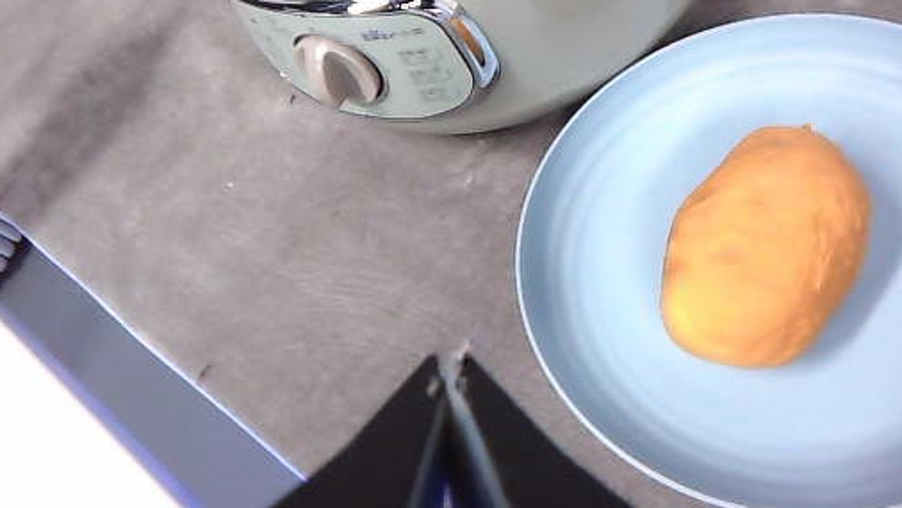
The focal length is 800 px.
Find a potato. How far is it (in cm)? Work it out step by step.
Position in the image: (765, 250)
Edge pixels: (692, 352), (837, 146)
Size in the image = √((837 − 692)² + (352 − 146)²) = 252 px
Actual size ≈ 8.8 cm
Distance from the camera = focal length × actual size / size in the image = 800 × 8.8 / 252 = 27.9 cm
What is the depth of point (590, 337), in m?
0.324
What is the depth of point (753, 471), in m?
0.281
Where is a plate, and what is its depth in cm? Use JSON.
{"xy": [881, 423], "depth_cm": 27.7}
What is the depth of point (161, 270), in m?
0.436
